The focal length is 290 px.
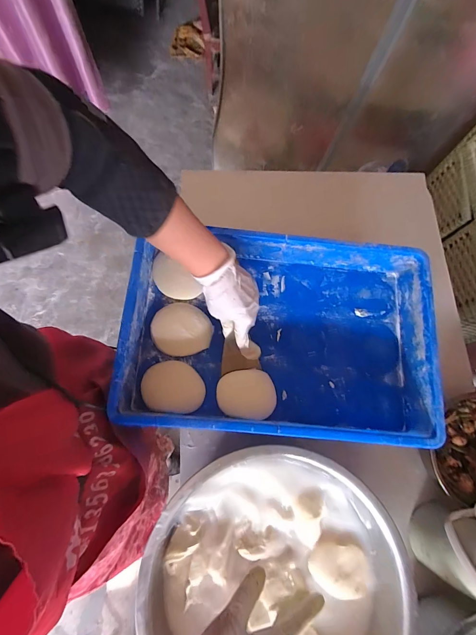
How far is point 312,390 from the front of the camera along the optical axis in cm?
47.3

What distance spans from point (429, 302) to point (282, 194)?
43.8 centimetres

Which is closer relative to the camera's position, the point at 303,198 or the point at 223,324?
the point at 223,324

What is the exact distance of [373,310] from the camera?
521 mm

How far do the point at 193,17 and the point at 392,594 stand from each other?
101.90 inches

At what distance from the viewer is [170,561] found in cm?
40.7

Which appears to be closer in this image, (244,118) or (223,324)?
(223,324)

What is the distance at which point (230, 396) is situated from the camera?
0.444m

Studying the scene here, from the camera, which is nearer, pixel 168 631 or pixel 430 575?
pixel 168 631

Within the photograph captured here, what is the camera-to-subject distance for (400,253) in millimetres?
487

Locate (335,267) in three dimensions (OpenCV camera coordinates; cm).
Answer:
(17.5, -8.7, 53.4)

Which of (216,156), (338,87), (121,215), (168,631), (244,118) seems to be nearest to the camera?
(121,215)

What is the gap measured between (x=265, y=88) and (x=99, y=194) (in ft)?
3.466

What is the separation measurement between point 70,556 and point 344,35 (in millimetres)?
1304

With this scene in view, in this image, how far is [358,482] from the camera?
43.1cm

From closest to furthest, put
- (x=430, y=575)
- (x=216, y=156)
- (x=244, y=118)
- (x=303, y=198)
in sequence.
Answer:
1. (x=430, y=575)
2. (x=303, y=198)
3. (x=244, y=118)
4. (x=216, y=156)

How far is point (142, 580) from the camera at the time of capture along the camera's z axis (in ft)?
1.199

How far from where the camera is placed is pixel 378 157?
1316mm

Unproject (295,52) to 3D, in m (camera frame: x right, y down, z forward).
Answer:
(0.173, -0.812, 0.946)

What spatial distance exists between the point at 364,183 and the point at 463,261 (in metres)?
0.510

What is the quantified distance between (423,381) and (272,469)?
269 millimetres

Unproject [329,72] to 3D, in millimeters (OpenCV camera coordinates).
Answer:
(291, -784, 992)

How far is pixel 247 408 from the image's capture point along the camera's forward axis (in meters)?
0.435
